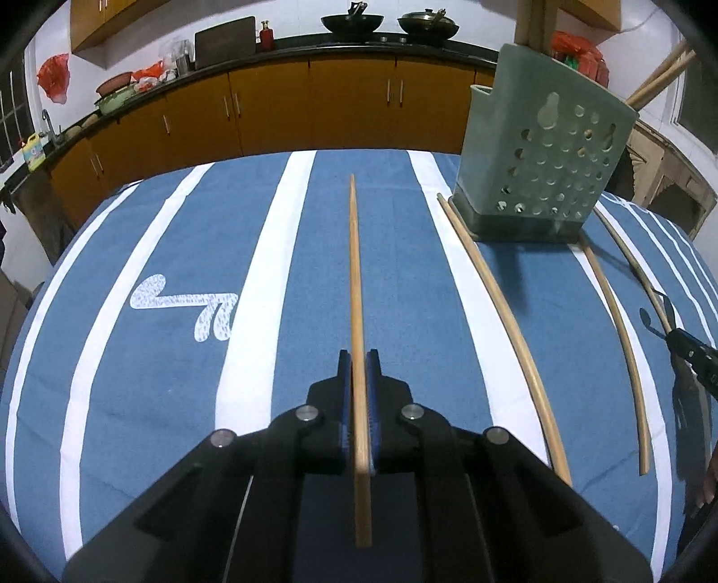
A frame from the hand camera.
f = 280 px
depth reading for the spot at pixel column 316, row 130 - 44.8 in
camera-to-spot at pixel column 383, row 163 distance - 10.2 in
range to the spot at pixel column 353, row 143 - 47.3 in
